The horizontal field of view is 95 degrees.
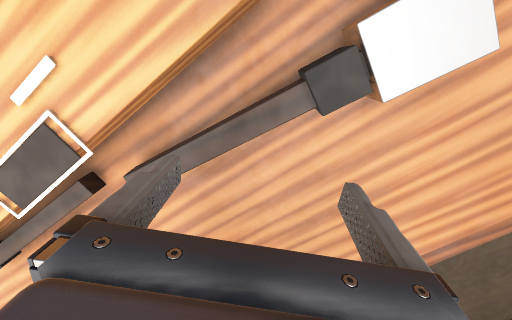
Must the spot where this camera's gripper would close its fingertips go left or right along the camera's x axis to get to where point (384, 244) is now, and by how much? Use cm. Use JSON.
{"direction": "right", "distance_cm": 5.3}

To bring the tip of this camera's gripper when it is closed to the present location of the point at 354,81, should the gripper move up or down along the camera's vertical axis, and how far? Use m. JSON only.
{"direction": "up", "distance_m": 0.086}

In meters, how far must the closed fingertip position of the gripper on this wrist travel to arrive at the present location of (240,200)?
0.178

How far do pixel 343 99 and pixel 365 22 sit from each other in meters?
0.064

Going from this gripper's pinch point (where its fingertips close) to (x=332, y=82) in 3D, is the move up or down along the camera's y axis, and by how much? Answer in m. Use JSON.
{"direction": "up", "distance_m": 0.086}

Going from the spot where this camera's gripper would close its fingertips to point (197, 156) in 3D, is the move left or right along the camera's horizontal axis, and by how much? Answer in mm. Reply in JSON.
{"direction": "left", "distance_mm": 69}

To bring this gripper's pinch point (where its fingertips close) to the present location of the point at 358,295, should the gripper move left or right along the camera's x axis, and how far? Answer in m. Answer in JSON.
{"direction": "right", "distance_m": 0.024}

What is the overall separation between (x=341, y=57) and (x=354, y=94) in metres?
0.035

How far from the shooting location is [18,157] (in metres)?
0.241

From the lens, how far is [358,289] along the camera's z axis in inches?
2.56

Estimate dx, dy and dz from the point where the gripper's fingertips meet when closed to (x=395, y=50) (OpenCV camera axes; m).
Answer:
(0.117, -0.110, 0.042)

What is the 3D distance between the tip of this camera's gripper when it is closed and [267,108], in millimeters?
103

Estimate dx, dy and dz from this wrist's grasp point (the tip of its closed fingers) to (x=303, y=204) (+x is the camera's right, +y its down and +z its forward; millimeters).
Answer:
(63, 47, 168)

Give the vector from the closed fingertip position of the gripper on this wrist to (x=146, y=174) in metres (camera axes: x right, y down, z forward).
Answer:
(-0.063, -0.007, -0.035)

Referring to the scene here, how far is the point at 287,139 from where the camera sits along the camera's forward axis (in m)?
0.295

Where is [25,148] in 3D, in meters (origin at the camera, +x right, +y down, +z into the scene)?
(-0.231, -0.012, 0.237)

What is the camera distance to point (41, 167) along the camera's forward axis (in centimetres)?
24.4

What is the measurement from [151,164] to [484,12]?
0.339m

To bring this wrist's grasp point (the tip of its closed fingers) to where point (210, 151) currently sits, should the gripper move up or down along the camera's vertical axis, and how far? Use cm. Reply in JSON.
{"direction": "up", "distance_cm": 2.4}

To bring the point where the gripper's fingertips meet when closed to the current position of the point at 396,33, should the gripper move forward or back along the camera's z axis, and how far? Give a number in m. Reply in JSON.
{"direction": "forward", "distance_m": 0.037}
